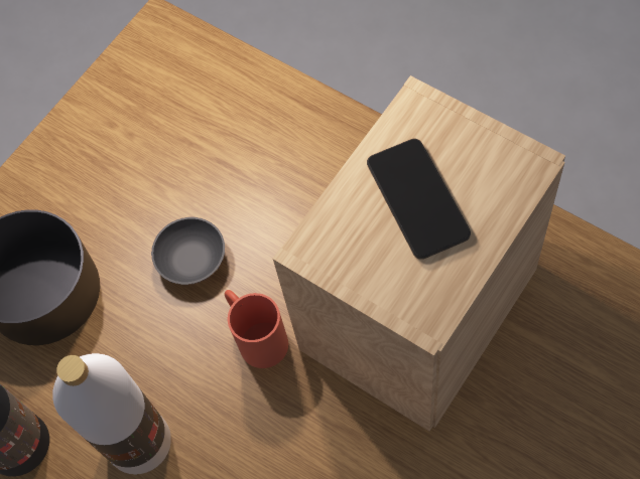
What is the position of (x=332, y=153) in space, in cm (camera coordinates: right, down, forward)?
(1.8, -13.1, 158.0)

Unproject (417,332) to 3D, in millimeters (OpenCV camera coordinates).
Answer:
(105, 101, 1120)

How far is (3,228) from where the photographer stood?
148.8 cm

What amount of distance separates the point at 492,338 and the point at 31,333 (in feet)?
2.075

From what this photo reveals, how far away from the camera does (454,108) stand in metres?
1.238

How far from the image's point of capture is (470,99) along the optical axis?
2311 mm

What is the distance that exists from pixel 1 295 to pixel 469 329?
70.5 centimetres

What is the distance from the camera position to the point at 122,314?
1.493m

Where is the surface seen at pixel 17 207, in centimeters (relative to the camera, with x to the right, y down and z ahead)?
(-45.5, -4.8, 158.2)

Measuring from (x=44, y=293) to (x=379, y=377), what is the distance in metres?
0.521

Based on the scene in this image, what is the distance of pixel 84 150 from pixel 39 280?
8.76 inches

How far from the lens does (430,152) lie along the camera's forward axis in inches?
47.84

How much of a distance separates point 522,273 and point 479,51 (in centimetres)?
111.0

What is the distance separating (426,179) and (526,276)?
301 millimetres

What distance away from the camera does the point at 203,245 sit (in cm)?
152.6

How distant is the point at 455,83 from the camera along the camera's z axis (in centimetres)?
233.2

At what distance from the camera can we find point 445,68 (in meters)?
2.350

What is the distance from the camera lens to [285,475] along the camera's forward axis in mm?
1375
